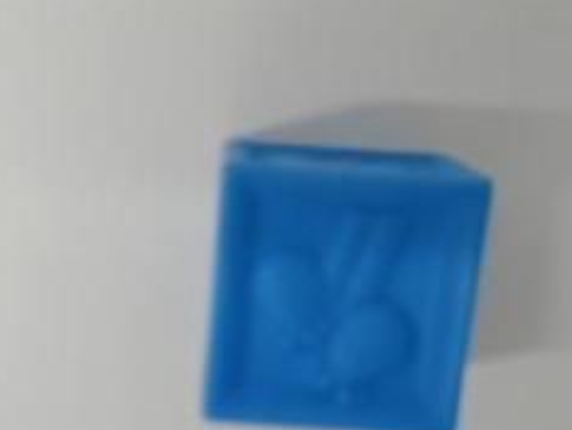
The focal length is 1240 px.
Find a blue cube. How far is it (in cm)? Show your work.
Position in the image: (347, 259)
Endpoints: (217, 278), (474, 298)
Apparent size = √((474 - 217)² + (298 - 278)²) = 258 px
Real size ≈ 5.3 cm
Depth = focal length · real size / apparent size = 1240 · 5.3 / 258 = 25.5 cm
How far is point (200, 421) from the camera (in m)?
0.31
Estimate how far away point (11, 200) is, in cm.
29.9
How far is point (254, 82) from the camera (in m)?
0.29
